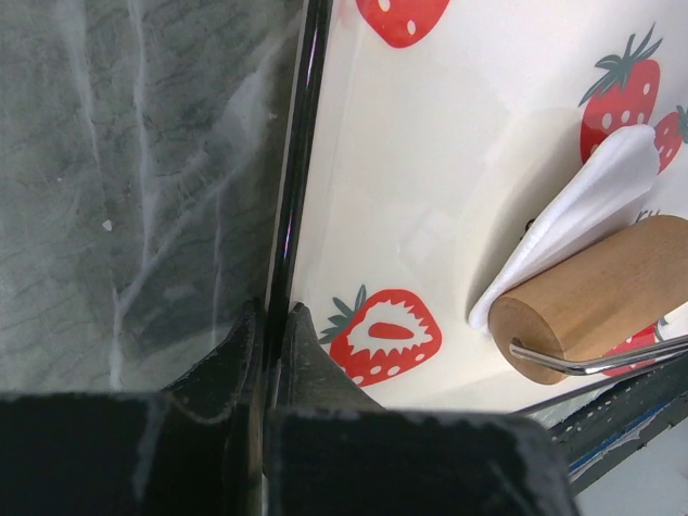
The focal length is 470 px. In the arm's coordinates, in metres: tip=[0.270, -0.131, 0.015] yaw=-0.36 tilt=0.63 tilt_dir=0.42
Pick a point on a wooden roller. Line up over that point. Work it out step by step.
Wooden roller: pixel (603, 294)
Spot straight below the gripper: (270, 303)
Offset right in the picture ~ 0.124 m
Offset up in the picture ~ -0.009 m
Picture right, in the arm's axes = (cos(yaw), sin(yaw)) = (cos(-0.36), sin(-0.36)) = (0.936, -0.352)
Picture up, in the arm's axes = (-sin(yaw), cos(yaw)) = (0.352, 0.936)
Move = offset right * picture right + offset up * picture up = 0.124 * (0.936, -0.352) + (-0.009) * (0.352, 0.936) = (0.113, -0.052) m
Goal = tip + move = (0.270, -0.131) + (0.113, -0.052) = (0.383, -0.183) m
Distance to move = sqrt(0.113**2 + (-0.052)**2) = 0.124 m
Lined up already (within 0.02 m)? 0.124 >= 0.02, so no
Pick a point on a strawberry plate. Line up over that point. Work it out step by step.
Strawberry plate: pixel (482, 88)
Spot straight below the gripper: (270, 303)
Offset right in the picture ~ 0.073 m
Offset up in the picture ~ 0.066 m
Picture right, in the arm's axes = (cos(yaw), sin(yaw)) = (cos(-0.36), sin(-0.36)) = (0.936, -0.352)
Picture up, in the arm's axes = (-sin(yaw), cos(yaw)) = (0.352, 0.936)
Move = offset right * picture right + offset up * picture up = 0.073 * (0.936, -0.352) + 0.066 * (0.352, 0.936) = (0.092, 0.036) m
Goal = tip + move = (0.270, -0.131) + (0.092, 0.036) = (0.362, -0.095) m
Distance to move = sqrt(0.092**2 + 0.036**2) = 0.099 m
Lined up already (within 0.02 m)? 0.099 >= 0.02, so no
